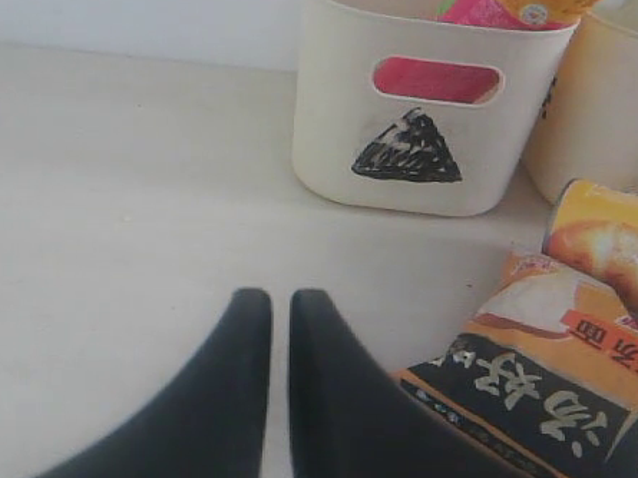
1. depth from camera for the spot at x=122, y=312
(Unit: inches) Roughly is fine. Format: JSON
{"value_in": 15}
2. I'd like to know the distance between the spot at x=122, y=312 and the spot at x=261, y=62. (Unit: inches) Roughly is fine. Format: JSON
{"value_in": 14}
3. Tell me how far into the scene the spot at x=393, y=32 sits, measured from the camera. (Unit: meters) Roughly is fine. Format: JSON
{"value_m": 0.40}
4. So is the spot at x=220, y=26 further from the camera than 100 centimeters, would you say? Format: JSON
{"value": false}
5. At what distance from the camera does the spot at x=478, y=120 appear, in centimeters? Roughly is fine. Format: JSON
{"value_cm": 44}
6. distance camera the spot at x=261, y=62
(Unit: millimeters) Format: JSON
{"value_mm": 665}
